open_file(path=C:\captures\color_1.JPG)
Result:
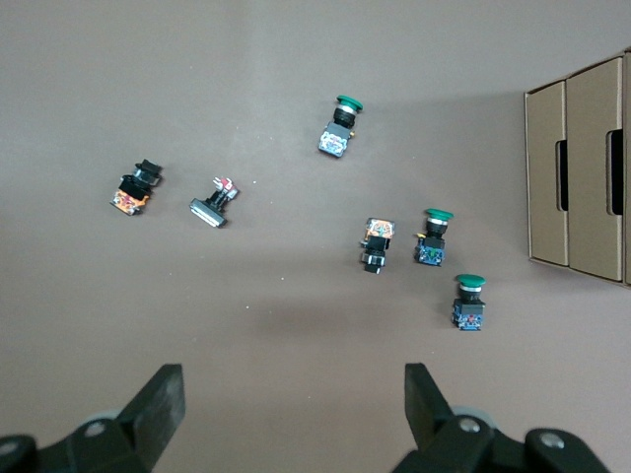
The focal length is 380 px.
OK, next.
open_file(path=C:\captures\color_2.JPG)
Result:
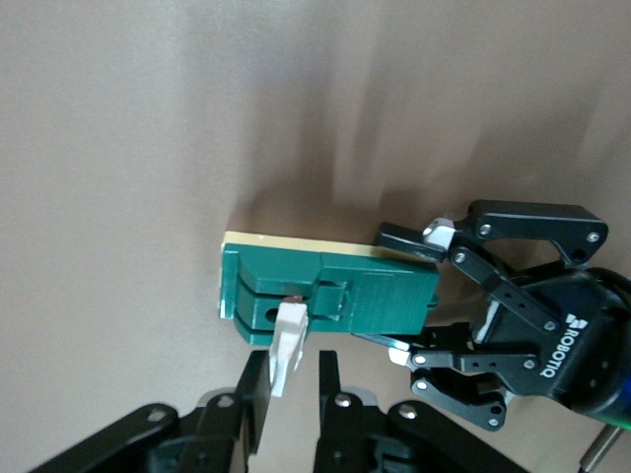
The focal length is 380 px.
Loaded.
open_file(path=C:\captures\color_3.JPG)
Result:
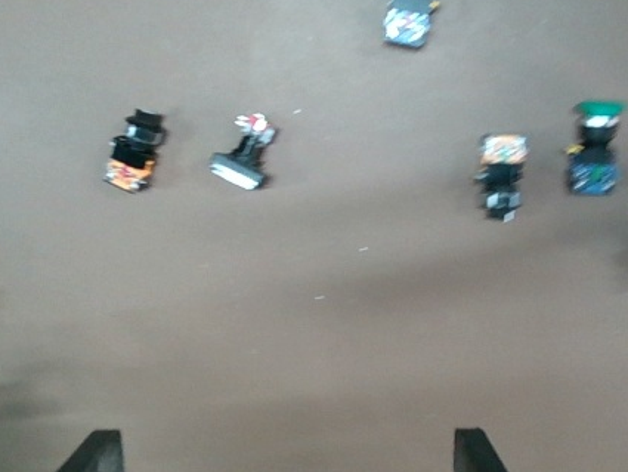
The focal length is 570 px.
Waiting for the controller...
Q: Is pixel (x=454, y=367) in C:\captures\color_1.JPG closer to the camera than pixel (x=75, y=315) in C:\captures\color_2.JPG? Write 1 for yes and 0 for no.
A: 0
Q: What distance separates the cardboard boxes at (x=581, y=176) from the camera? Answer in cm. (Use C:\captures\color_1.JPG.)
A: 45.4
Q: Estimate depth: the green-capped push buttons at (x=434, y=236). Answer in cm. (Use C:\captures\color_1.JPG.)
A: 54.7
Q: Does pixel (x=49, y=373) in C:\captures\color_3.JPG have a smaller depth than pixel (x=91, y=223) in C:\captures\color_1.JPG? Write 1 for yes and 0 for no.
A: 0
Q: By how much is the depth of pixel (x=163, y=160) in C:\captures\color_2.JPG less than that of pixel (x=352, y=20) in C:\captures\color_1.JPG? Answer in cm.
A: 32.8
